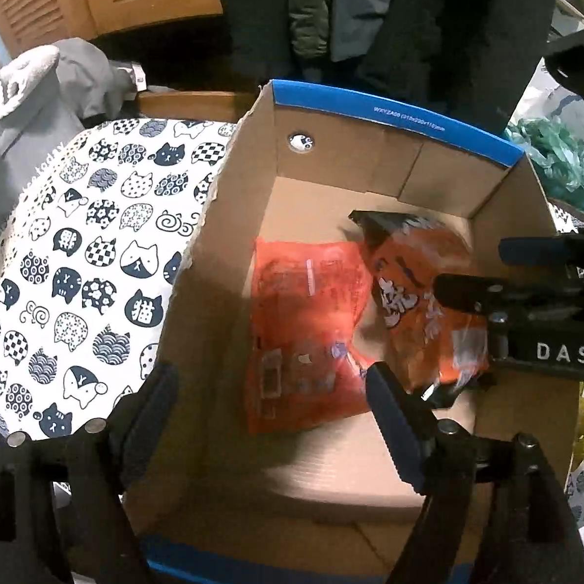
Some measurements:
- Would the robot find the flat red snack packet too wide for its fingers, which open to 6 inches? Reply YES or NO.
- NO.
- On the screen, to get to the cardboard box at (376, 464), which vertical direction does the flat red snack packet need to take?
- Down.
